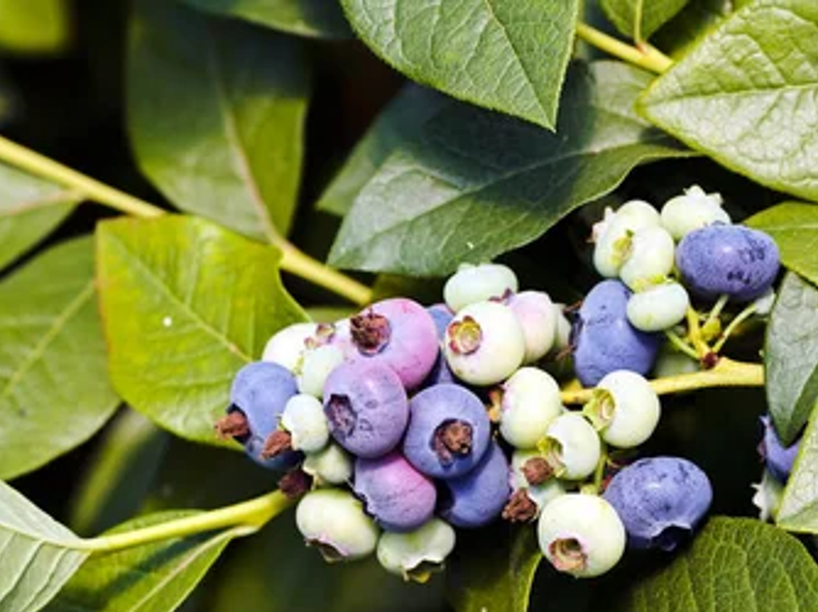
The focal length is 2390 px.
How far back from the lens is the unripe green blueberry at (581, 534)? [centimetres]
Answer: Approximately 28.5 centimetres.
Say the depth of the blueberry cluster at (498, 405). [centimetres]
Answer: Approximately 29.2 centimetres.
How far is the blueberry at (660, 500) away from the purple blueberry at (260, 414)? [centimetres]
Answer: Approximately 5.0 centimetres.
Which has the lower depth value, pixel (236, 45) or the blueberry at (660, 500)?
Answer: The blueberry at (660, 500).
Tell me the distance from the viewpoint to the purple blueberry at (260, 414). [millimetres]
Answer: Approximately 296 millimetres.
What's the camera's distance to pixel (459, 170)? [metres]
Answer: Approximately 0.319 metres.
